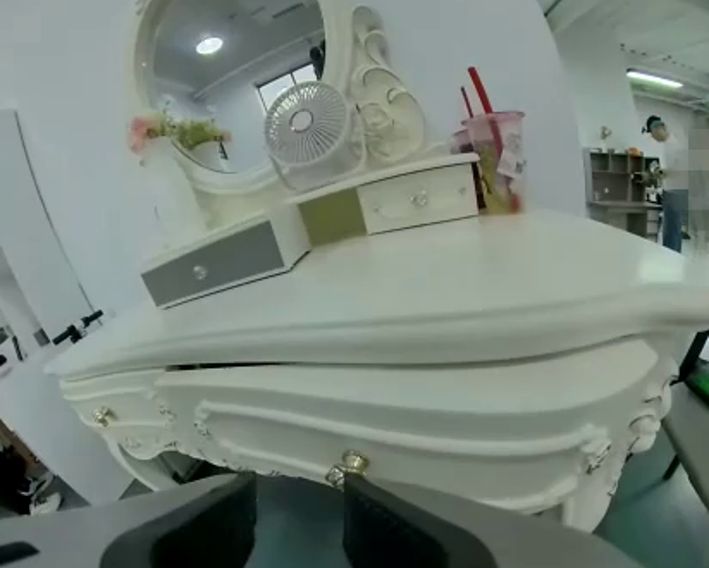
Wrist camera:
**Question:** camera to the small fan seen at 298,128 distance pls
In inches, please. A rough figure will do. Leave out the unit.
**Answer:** 16

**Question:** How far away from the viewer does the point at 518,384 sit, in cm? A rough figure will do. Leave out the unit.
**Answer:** 13

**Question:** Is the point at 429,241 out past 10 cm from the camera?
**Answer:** Yes.

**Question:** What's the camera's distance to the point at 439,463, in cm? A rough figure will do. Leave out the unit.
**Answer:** 13

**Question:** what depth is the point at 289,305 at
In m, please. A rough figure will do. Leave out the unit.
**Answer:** 0.21

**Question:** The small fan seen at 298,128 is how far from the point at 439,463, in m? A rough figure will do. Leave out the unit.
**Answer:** 0.47

